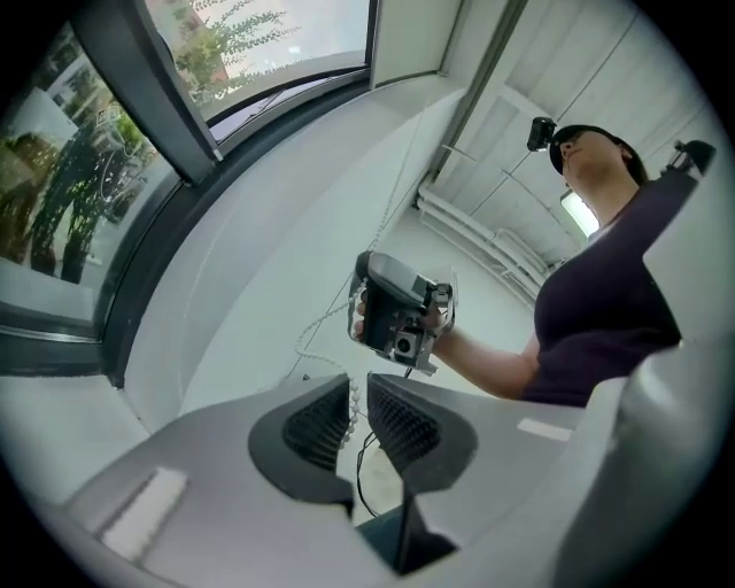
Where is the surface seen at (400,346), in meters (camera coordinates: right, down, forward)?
(0.047, 0.070, 0.210)

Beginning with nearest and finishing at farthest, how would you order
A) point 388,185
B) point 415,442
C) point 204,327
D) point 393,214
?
point 415,442
point 204,327
point 388,185
point 393,214

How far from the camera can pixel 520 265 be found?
1656 mm

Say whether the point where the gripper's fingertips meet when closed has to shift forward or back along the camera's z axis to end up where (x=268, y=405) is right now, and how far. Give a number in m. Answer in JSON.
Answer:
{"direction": "back", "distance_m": 0.044}

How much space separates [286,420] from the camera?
5.8 centimetres

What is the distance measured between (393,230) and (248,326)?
1985 millimetres

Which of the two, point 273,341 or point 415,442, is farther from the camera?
point 273,341

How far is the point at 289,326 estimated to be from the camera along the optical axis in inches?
24.76

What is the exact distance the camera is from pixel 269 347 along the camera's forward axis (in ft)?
1.78

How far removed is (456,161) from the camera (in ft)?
4.22

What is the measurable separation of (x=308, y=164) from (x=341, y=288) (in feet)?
2.82

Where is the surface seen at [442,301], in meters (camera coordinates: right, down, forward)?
(0.099, 0.013, 0.203)

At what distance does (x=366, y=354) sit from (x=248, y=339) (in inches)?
55.29

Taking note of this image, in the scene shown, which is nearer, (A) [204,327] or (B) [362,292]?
(B) [362,292]

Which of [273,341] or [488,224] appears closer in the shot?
[273,341]

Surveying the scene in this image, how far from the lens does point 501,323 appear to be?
194.9cm

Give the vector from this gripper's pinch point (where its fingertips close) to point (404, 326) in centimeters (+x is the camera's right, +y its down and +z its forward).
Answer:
(4.7, -0.6, 11.0)

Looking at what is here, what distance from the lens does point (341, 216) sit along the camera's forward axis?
1.538ft

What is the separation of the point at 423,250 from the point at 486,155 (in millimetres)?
1242

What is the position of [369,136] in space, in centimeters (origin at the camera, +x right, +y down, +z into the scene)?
(1.8, -41.0, 36.9)

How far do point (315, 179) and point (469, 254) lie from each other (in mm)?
2294

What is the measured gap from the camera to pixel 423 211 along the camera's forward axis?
6.370 feet

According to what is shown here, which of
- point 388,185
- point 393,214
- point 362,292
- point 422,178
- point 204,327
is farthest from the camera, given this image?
point 422,178

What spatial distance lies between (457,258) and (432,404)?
2.37 metres

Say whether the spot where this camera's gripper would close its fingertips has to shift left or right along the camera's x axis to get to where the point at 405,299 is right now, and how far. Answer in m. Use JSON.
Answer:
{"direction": "right", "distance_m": 0.036}

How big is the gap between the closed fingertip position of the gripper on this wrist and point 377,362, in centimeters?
168.1

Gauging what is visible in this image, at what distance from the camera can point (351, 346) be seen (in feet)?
5.38
